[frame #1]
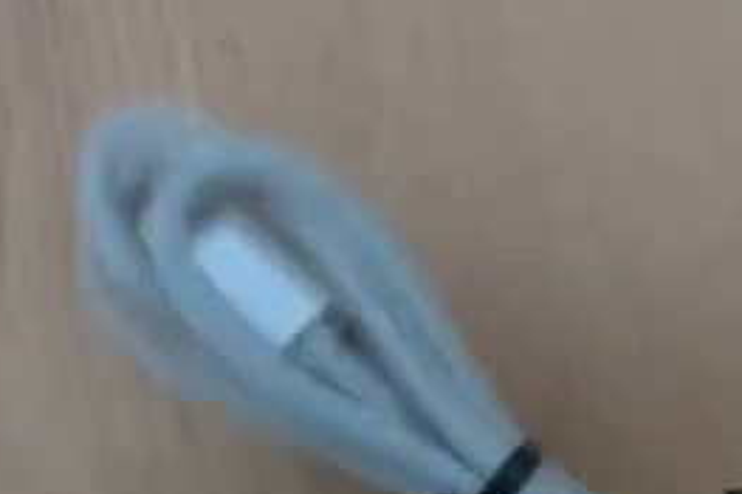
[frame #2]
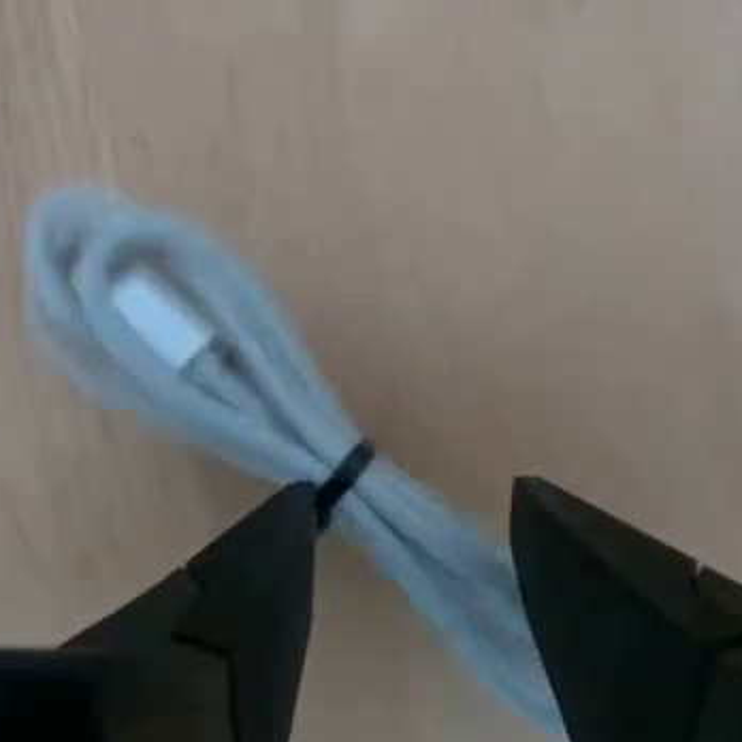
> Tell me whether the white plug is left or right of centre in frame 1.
Left
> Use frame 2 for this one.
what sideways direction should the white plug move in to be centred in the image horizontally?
Right
